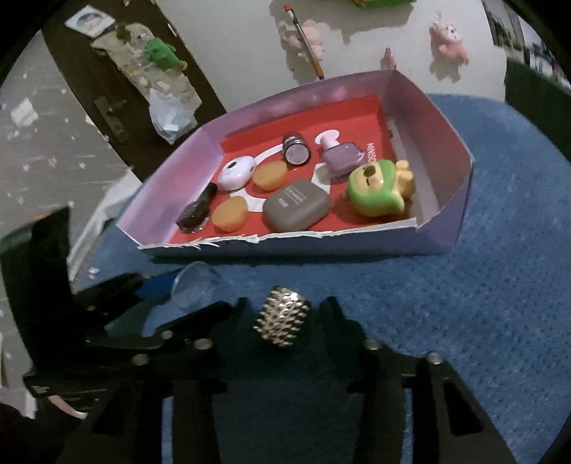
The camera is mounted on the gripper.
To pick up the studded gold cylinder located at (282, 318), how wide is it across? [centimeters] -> Roughly 2.4cm.
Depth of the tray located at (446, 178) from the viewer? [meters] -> Roughly 0.104m.
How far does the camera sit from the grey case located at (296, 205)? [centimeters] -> Roughly 16.1cm.
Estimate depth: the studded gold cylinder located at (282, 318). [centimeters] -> Roughly 11.0cm.
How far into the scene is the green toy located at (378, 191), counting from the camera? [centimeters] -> Roughly 12.4cm.
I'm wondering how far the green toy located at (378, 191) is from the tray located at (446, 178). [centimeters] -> Roughly 4.7cm.
